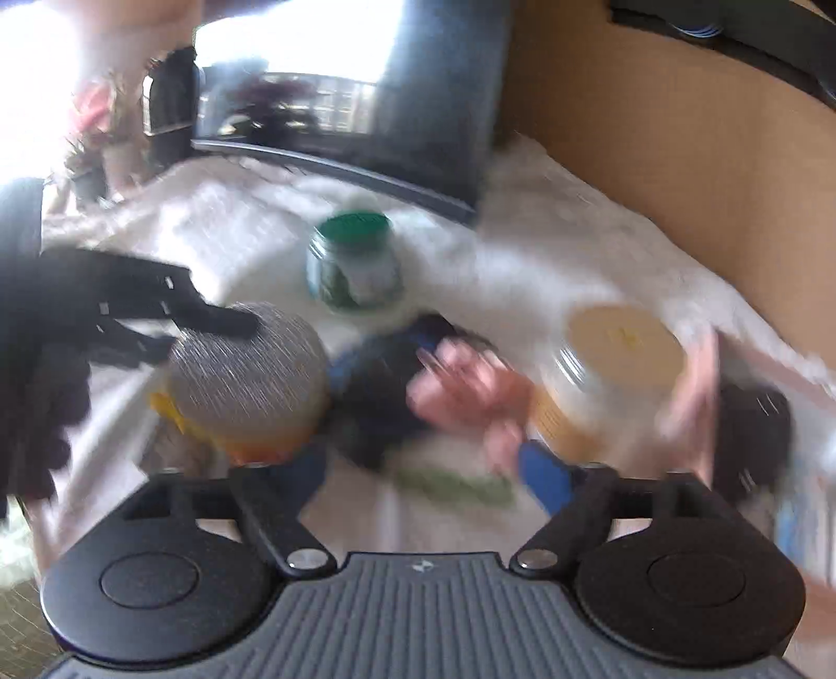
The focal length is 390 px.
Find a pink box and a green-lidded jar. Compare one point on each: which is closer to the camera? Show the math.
Pink box: at (700, 387), depth ~ 21.9 cm
Green-lidded jar: at (356, 261), depth ~ 30.6 cm
Depths: 21.9 < 30.6
Closer to the camera: pink box
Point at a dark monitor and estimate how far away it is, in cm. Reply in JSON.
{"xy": [340, 89], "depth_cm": 35.0}
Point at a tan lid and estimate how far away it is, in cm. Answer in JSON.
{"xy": [612, 376], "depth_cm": 16.2}
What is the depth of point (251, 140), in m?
0.520
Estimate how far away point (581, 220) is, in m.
0.324
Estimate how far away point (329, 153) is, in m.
0.407
